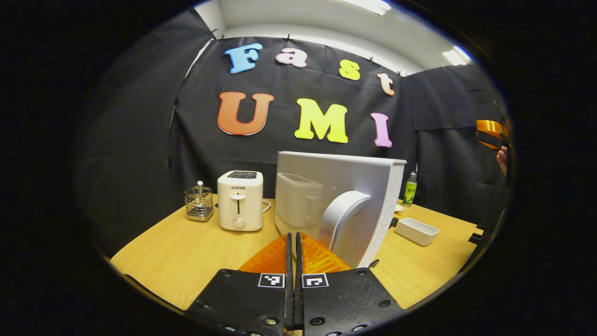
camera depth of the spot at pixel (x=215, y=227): 32 centimetres
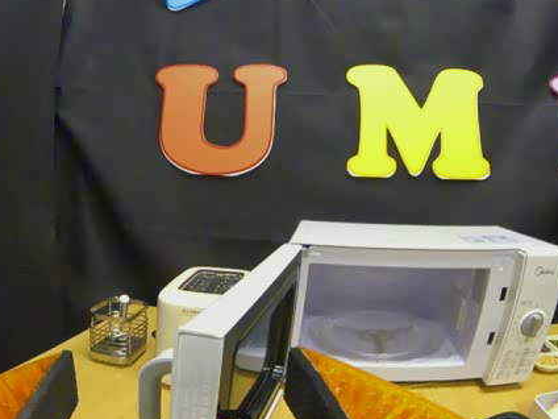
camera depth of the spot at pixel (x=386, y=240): 57 centimetres
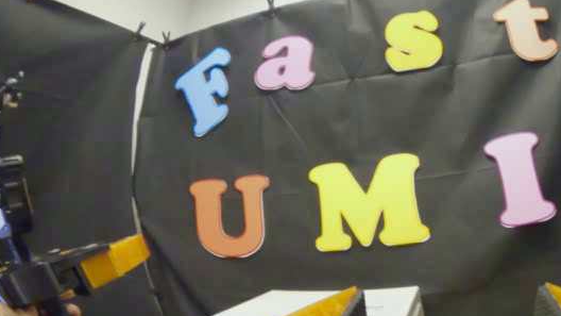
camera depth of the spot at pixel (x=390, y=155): 98 centimetres
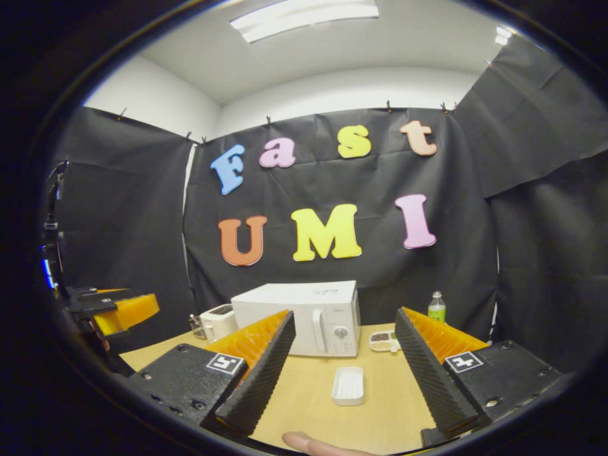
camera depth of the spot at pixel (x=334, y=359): 53 centimetres
